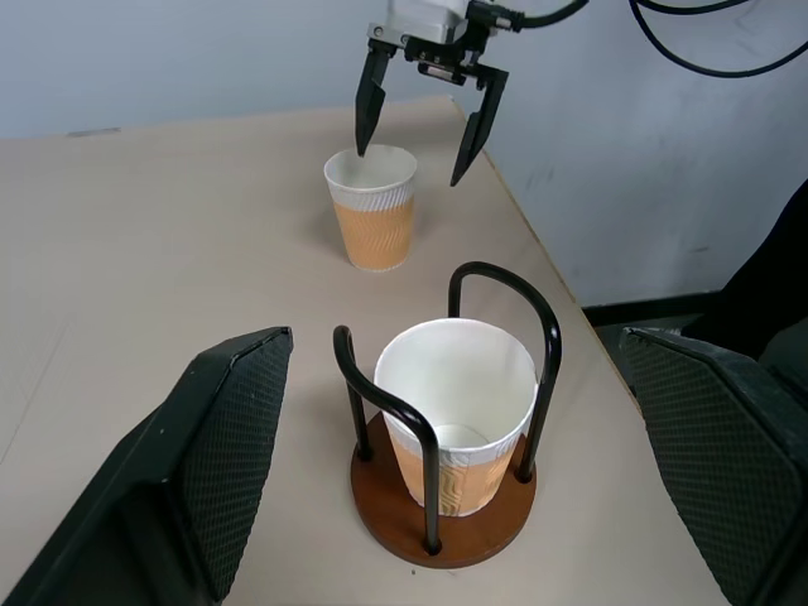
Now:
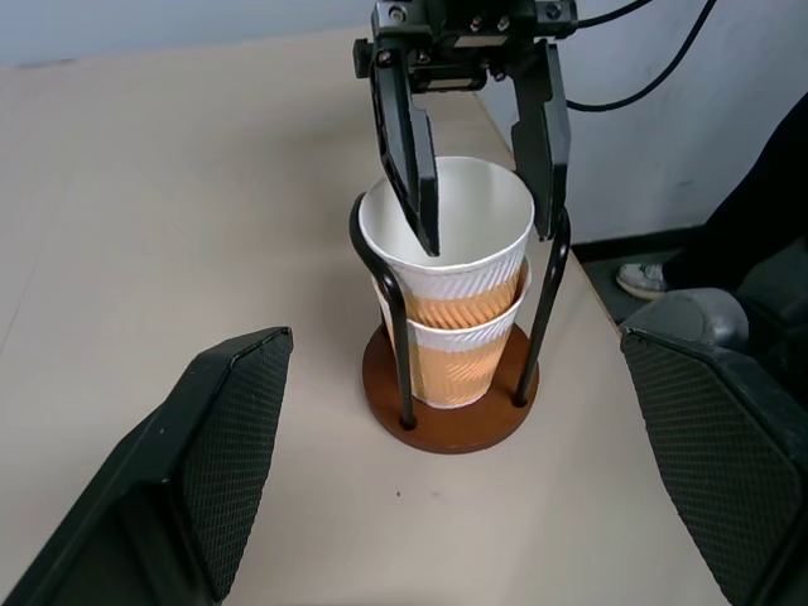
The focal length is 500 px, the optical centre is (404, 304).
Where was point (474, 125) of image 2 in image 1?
[489, 198]
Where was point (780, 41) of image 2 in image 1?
[787, 117]
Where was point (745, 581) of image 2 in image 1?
on the gripper
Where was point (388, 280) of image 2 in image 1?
moved
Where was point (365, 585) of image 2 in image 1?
out of view
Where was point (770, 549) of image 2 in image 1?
on the gripper
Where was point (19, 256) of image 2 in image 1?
[47, 317]
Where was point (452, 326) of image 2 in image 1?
moved
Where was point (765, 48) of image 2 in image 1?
[773, 123]
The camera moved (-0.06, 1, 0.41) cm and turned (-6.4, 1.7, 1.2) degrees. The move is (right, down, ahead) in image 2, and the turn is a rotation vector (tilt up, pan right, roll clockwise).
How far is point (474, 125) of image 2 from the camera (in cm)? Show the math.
In image 1: (489, 198)
Lens distortion: small
Corrected for the turn = (489, 198) rotated by (6.4, -1.7, -1.2) degrees = (473, 137)
Parallax in y = 137 − 125 = 12 px
Pixels from centre = 137 − 304 = -167 px
Depth = (focal length × move down − pixels from centre × move ahead) / parallax = (500 × 1 − (-167) × 0.41) / 12 = (500 − (-68.47)) / 12 = 568.47 / 12 = 47.4 cm
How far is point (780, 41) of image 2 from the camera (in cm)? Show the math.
In image 1: (787, 117)
Lens distortion: small
Corrected for the turn = (787, 117) rotated by (6.4, -1.7, -1.2) degrees = (778, 47)
Parallax in y = 47 − 41 = 6 px, too small to triangulate
Estimated depth ≈ 89.0 cm
